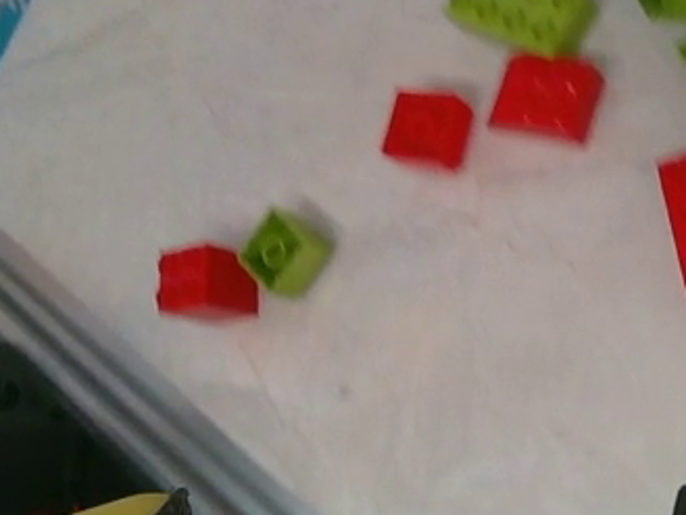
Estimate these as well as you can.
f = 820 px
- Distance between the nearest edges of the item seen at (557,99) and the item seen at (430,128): 1.4 centimeters
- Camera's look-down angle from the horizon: 52 degrees
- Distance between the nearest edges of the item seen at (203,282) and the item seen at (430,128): 9.5 centimeters
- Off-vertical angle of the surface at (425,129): 79 degrees
